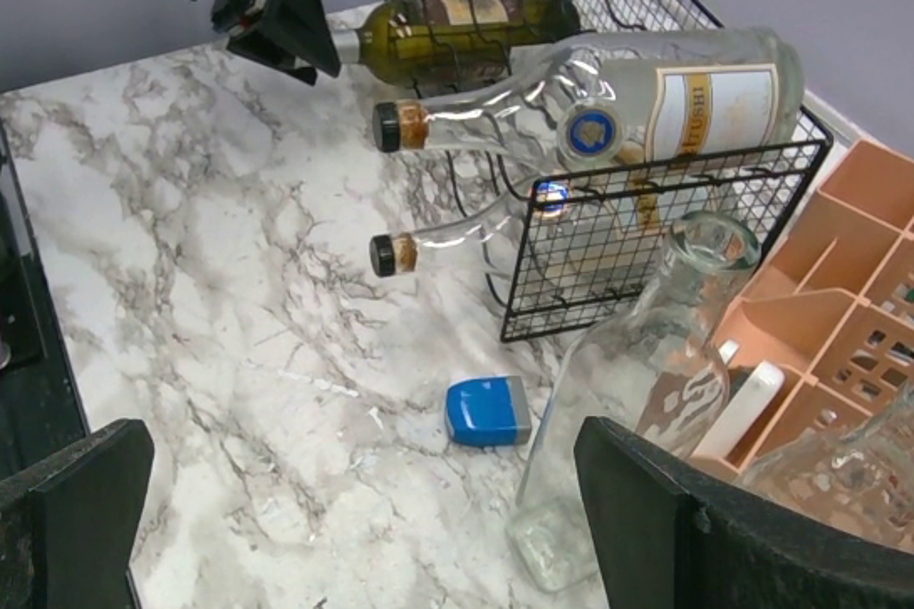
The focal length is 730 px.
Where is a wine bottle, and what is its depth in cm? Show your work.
Position in the image: (631, 96)
Opposite edges: (373, 125), (802, 77)
Apparent size = √((802 − 373)² + (125 − 77)²) = 432 px
True size ≈ 25.5 cm
Depth = focal length × true size / apparent size = 730 × 25.5 / 432 = 43.1 cm
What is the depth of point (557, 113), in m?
0.412
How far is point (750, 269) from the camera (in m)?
0.229
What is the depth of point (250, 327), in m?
0.533
